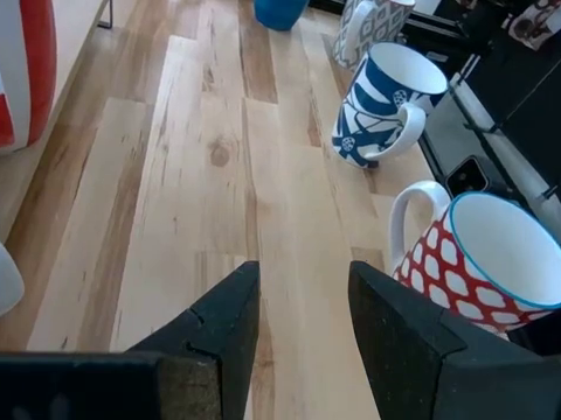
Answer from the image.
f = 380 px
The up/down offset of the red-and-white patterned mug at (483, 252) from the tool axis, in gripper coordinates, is 6.0cm down.
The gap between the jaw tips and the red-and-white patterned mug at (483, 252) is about 20.5cm.
